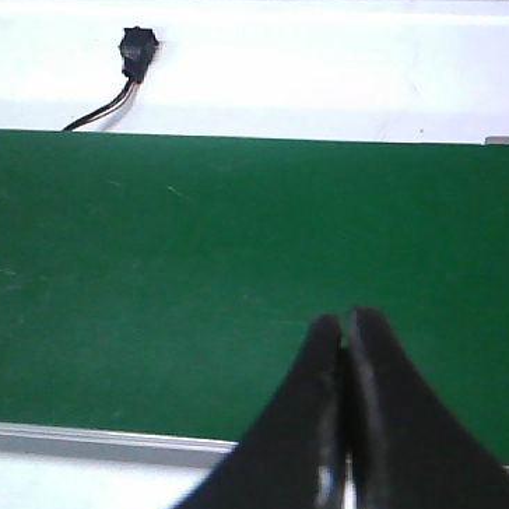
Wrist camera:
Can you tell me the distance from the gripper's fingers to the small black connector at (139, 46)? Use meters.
0.397 m.
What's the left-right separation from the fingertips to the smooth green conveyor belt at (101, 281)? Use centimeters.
Left by 11.4 cm.
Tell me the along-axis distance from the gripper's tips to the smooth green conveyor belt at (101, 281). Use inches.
7.2 in.
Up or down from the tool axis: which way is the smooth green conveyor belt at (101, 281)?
Down.
